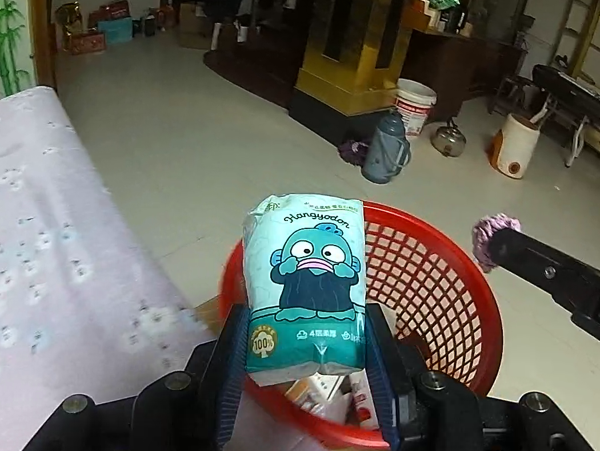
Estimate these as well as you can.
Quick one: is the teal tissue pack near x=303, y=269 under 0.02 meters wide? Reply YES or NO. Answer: NO
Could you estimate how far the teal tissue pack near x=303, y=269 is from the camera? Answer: Estimated at 11.5 centimeters.
